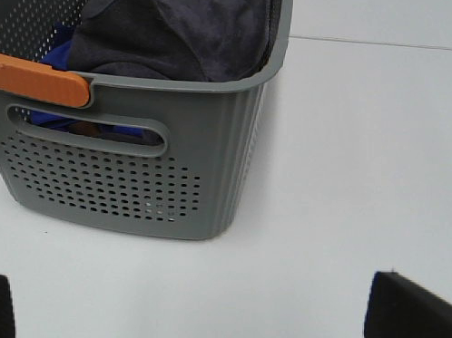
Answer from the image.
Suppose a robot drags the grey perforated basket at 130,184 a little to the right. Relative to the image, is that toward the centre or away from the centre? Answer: toward the centre
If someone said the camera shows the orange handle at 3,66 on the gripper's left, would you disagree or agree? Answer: agree
